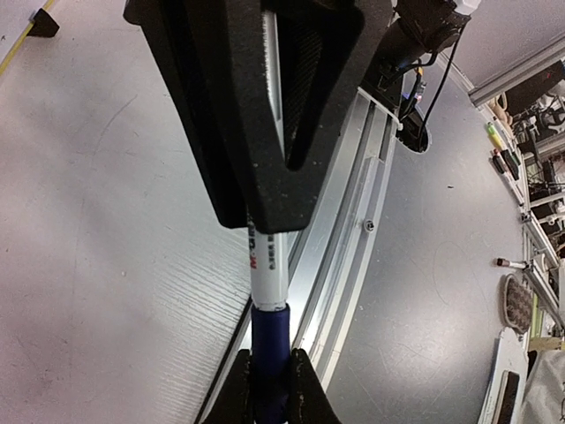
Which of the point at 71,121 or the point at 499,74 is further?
the point at 499,74

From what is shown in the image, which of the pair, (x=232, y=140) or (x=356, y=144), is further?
(x=356, y=144)

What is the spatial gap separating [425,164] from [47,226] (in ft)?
1.370

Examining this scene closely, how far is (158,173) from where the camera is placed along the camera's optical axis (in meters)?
0.225

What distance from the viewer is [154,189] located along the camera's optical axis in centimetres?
22.0

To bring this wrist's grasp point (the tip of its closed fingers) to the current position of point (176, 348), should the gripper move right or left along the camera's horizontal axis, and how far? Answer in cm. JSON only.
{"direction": "left", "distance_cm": 7.2}

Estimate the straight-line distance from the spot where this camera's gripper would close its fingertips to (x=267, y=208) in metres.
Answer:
0.058

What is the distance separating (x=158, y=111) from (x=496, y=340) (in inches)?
21.65

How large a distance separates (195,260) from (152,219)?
4.5 cm

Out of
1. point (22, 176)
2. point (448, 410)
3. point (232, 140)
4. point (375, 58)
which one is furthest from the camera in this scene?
point (375, 58)

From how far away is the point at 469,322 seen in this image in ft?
1.073

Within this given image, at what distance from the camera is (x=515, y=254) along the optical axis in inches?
17.61

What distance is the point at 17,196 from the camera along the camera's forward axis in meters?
0.168

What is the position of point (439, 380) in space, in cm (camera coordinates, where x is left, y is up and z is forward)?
(-19.4, -20.5, 27.8)

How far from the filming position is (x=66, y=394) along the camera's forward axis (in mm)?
148

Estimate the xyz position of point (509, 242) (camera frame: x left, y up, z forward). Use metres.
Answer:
(-0.442, -0.067, 0.444)

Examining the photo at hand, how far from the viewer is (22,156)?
0.578 ft

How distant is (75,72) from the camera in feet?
0.691

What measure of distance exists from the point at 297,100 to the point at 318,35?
0.023 metres

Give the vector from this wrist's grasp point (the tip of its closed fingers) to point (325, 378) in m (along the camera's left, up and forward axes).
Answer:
(-0.042, -0.093, 0.129)

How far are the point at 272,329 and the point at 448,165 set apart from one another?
1.383 feet

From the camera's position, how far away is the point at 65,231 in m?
0.181

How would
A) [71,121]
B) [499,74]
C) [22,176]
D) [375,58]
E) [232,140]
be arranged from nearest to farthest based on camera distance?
[232,140], [22,176], [71,121], [375,58], [499,74]

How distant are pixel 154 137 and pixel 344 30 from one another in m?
0.197

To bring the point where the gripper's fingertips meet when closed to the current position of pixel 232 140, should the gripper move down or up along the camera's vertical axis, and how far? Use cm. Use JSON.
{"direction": "up", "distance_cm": 6.6}

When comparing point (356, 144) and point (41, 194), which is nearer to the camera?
point (41, 194)

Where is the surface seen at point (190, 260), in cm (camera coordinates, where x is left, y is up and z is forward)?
(6.4, -4.0, 21.8)
